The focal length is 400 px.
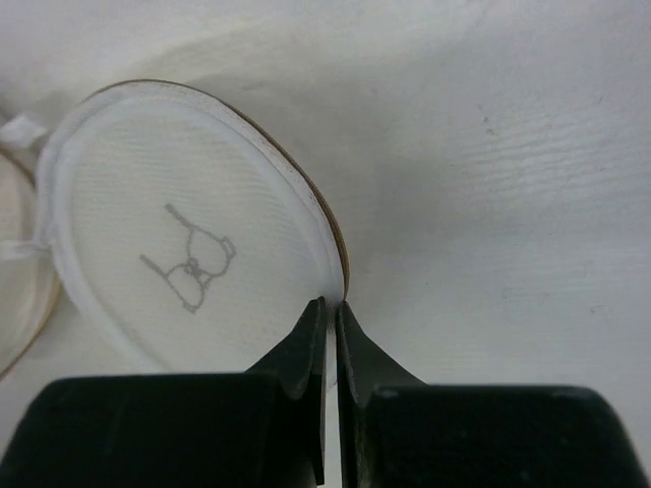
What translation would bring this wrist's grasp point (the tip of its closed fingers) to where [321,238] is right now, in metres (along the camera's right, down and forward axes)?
(-0.003, -0.022, 0.003)

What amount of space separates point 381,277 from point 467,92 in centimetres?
9.0

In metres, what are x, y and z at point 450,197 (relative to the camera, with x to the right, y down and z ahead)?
(0.050, -0.023, 0.171)

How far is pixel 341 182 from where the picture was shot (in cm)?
17.9

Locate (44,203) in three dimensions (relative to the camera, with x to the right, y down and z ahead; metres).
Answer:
(-0.139, -0.022, 0.190)

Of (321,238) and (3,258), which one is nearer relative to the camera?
(321,238)

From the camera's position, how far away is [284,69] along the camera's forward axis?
0.533 ft

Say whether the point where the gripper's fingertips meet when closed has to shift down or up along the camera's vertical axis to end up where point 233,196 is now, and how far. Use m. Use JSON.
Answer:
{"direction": "up", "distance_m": 0.040}

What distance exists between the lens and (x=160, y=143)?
16.1 centimetres

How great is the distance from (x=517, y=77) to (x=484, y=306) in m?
0.101

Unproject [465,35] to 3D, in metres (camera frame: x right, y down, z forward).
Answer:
(0.048, -0.078, 0.143)

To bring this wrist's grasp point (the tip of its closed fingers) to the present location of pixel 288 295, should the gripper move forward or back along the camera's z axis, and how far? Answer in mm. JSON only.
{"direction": "forward", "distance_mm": 23}

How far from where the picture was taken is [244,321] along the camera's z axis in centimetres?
19.2

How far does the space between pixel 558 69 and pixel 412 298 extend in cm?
11.3

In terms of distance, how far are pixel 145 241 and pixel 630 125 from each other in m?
0.207

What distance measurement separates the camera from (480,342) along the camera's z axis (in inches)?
7.89

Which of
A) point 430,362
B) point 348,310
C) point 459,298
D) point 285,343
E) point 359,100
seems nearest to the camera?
point 285,343

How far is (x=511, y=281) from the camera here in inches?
7.16

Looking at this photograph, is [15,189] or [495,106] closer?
[495,106]

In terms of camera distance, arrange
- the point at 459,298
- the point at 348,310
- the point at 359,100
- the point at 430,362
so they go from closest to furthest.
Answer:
the point at 348,310, the point at 359,100, the point at 459,298, the point at 430,362

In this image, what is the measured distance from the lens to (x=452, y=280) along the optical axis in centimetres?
18.8

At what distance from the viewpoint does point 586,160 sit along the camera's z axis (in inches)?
6.00

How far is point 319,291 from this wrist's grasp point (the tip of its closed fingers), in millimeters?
13

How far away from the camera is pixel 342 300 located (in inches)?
5.80

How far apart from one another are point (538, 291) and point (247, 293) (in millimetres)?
133

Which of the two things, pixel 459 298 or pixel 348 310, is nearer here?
pixel 348 310

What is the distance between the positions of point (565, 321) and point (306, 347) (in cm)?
14.4
